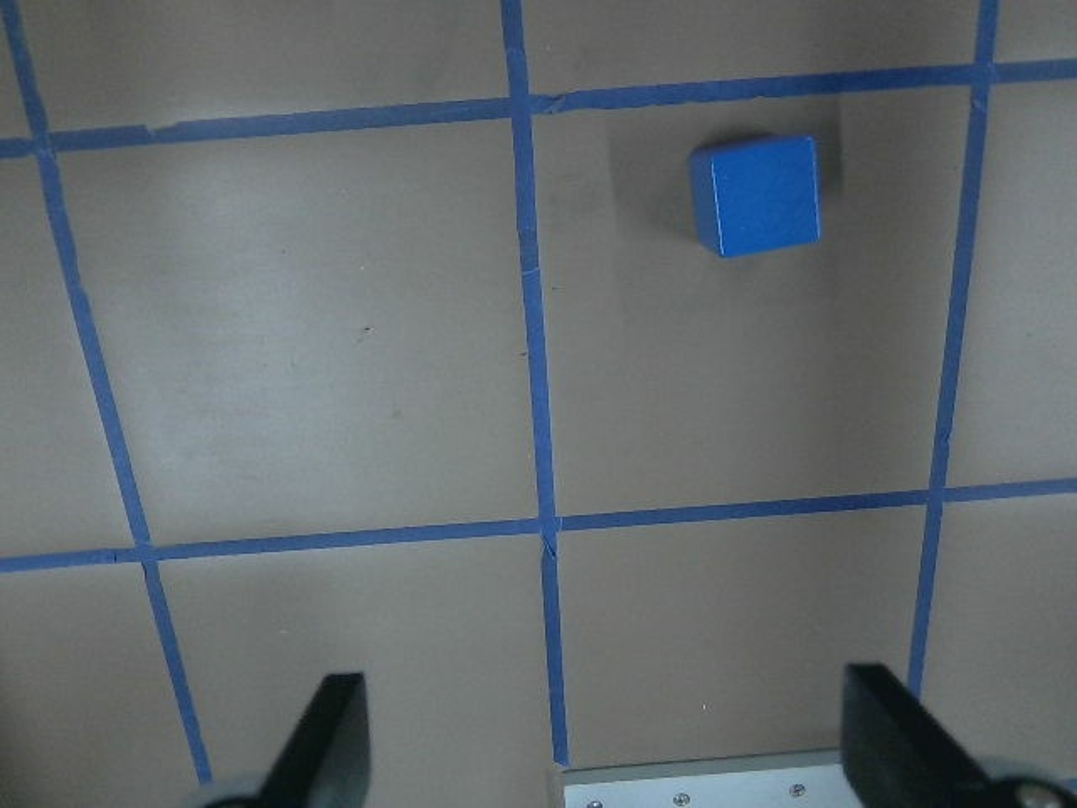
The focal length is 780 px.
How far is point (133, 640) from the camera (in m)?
0.491
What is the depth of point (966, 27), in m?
0.388
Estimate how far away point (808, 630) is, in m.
0.503
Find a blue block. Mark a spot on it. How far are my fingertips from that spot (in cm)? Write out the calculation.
Where the fingertips would meet: at (600, 688), depth ≈ 16.0 cm
Blue block: at (758, 186), depth ≈ 36.3 cm
Forward = object depth - fingertip depth = 36.3 - 16.0 = 20.3 cm
Right of the fingertips ≈ 8.9 cm
Down from the fingertips ≈ -16.0 cm
Distance = sqrt(forward^2 + right^2 + down^2) = sqrt(20.3^2 + 8.9^2 + (-16.0)^2) = 27.3 cm
